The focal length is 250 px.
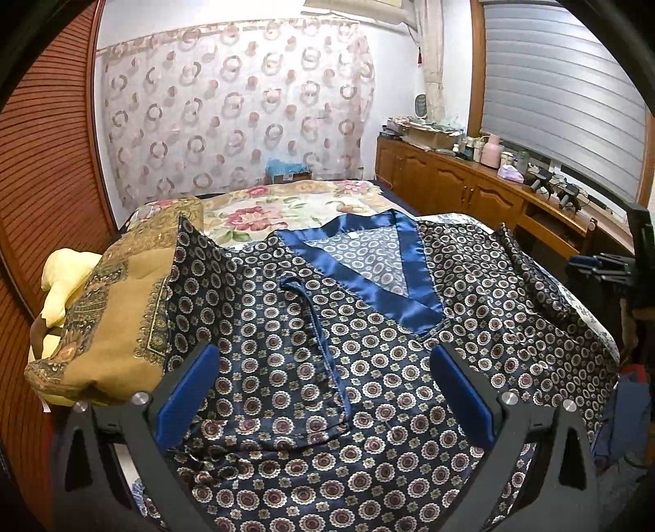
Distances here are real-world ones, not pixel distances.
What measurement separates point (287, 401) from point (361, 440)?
0.210 feet

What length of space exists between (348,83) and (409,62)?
0.730 meters

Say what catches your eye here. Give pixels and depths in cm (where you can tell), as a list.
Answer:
- yellow pillow (66,282)
- ochre patterned cushion (119,319): 14.4 cm
- slatted wardrobe (45,172)
- shiny blue V-neck band (414,287)

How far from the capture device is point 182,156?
159.2cm

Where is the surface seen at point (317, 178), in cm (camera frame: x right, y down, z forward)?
(-7.1, -80.9, 208.6)

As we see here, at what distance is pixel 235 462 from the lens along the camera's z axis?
12.4 centimetres

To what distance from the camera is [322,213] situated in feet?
3.735

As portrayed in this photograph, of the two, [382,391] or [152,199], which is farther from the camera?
[152,199]

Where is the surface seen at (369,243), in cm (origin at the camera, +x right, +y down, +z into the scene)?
(6.4, -4.1, 36.0)

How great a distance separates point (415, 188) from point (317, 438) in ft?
6.469

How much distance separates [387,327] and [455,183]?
5.062ft

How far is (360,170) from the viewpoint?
7.055 ft

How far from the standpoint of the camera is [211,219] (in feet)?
3.556

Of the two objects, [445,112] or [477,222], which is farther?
[445,112]

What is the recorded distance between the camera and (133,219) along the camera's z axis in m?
1.002

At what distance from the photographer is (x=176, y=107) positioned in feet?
4.430

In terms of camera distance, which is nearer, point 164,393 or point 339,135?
point 164,393

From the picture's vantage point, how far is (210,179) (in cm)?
179.1
